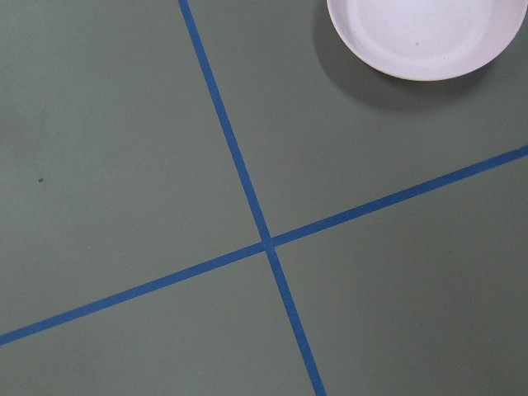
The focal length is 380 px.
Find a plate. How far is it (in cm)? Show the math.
Location: (421, 40)
Opposite edges: (342, 40), (511, 40)
Size in pixels = 511 - 342 = 169 px
True size ≈ 16.7 cm
Distance from the camera = focal length · true size / size in pixels = 380 · 16.7 / 169 = 37.6 cm
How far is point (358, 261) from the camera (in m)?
0.383
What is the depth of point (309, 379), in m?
0.373
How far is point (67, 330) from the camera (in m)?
0.400
